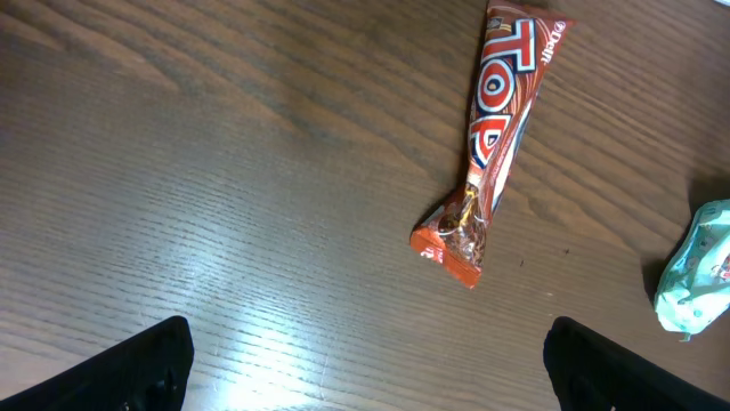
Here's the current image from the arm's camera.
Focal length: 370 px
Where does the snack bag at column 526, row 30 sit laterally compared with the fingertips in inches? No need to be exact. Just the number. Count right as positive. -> 4
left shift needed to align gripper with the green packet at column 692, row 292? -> no
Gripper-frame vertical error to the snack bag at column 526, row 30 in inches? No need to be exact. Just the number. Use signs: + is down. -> -3
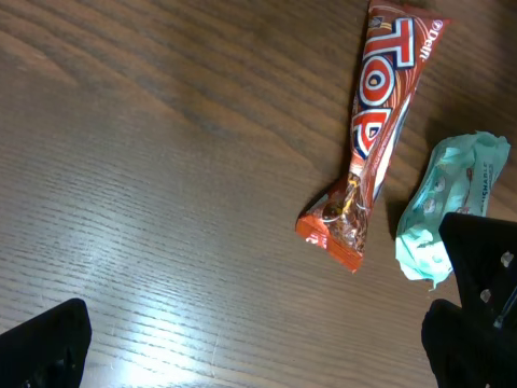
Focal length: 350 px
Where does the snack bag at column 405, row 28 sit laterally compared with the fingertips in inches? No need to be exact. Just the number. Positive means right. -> 4
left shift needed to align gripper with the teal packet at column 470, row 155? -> no
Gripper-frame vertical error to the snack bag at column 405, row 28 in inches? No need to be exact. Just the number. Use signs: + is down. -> -3
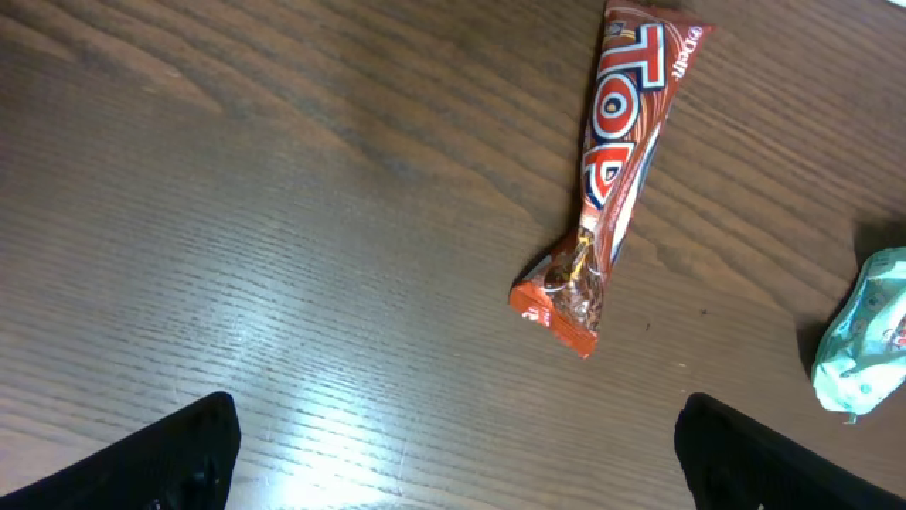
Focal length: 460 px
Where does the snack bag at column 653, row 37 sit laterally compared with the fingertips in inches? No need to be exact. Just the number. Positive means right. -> 4
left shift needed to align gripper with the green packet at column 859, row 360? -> no
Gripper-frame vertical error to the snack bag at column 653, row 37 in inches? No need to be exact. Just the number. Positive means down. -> -3
